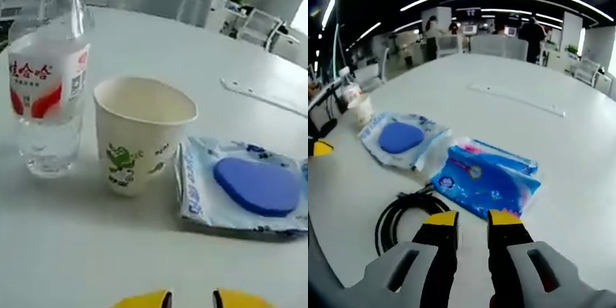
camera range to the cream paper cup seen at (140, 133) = 156 mm
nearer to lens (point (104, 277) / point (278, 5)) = Point (104, 277)
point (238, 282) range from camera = 162 mm
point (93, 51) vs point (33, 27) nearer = Point (33, 27)
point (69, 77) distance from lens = 148 mm
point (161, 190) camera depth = 219 mm
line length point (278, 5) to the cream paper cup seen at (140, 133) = 5571 mm
